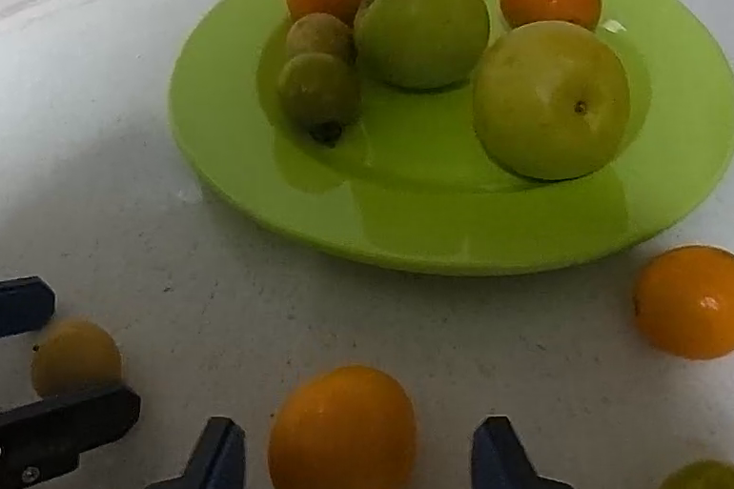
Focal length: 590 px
Based on this photo, what's the distance between the small green fruit at (x=319, y=88) and the green plate at (x=409, y=191)? Use centimeters. Roughly is fine. Tell me briefly.
=> Just about 5 centimeters.
Ignore everything else; how wide is the small green fruit at (x=319, y=88)? Use centimeters. Roughly is fine. Tell me briefly.
=> Approximately 3 centimeters.
